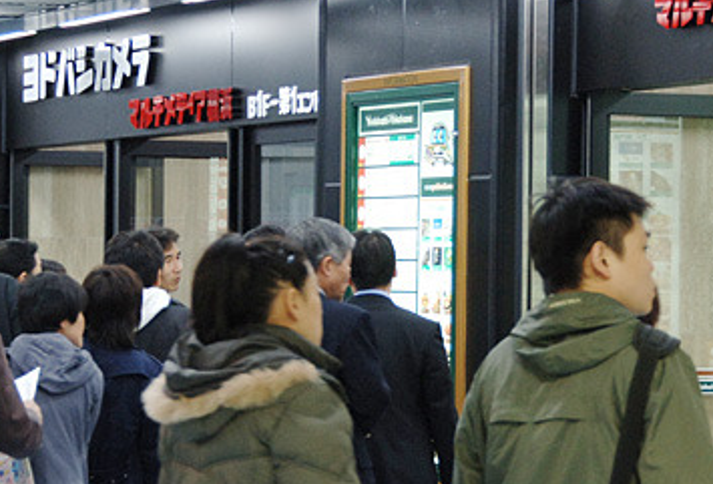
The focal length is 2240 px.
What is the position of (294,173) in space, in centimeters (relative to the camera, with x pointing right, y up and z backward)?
(-31, 33, -1104)

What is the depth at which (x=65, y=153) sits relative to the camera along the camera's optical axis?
13.6 m

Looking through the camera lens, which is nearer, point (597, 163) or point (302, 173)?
point (597, 163)

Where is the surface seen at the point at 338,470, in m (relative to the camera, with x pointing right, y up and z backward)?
(-0.03, -0.41, -3.96)

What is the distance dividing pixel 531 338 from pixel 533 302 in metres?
4.50

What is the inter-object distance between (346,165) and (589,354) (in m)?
5.74

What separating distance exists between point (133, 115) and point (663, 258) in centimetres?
420

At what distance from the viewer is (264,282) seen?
4.15 metres

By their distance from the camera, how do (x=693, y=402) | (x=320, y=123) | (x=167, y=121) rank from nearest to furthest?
(x=693, y=402)
(x=320, y=123)
(x=167, y=121)

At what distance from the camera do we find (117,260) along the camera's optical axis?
8.08 meters

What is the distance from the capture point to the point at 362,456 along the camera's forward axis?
22.9 ft

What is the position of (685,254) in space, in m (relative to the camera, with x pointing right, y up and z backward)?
(1.28, -0.05, -8.78)

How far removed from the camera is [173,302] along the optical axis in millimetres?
8198

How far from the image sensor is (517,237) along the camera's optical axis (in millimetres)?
8639

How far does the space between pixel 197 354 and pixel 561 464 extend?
27.5 inches

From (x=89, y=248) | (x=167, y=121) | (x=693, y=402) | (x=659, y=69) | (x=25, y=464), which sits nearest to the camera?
(x=693, y=402)

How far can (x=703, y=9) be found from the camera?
302 inches

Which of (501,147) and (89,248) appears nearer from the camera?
(501,147)

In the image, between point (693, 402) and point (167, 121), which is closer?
point (693, 402)

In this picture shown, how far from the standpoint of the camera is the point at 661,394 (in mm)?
3944

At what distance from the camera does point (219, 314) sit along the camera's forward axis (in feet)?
13.6

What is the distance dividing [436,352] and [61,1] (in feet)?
15.7

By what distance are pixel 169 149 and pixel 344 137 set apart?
2841 mm
